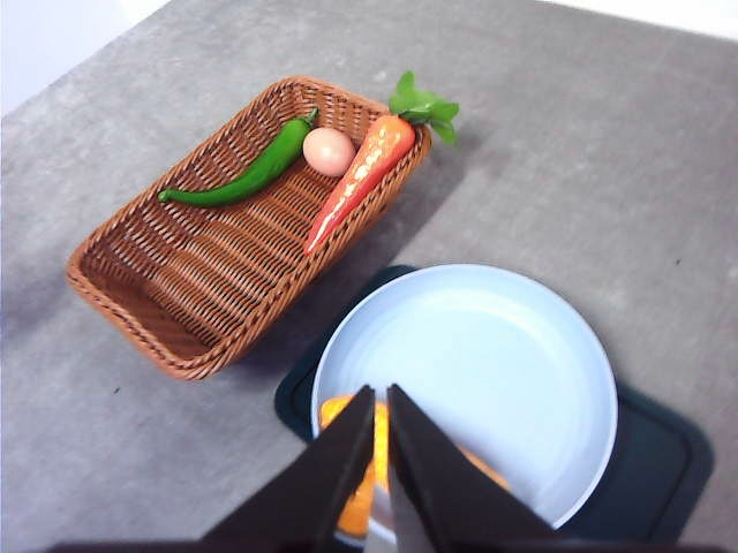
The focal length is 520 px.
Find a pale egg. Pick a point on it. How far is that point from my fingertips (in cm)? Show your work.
Where the fingertips would meet: at (382, 399), depth ≈ 12.3 cm
Pale egg: at (329, 151), depth ≈ 47.4 cm
Ahead = object depth − fingertip depth = 47.4 − 12.3 = 35.1 cm
Right of the fingertips ≈ -4.6 cm
Down from the fingertips ≈ -14.3 cm
Straight-line distance = √(ahead² + right² + down²) = √(35.1² + (-4.6)² + (-14.3)²) = 38.2 cm
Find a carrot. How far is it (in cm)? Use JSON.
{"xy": [360, 180], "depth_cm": 43.2}
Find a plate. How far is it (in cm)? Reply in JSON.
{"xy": [484, 368], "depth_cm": 37.9}
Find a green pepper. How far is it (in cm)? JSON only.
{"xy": [243, 175], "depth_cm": 49.9}
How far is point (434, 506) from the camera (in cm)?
7.2
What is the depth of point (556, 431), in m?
0.345
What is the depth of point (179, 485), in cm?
37.5
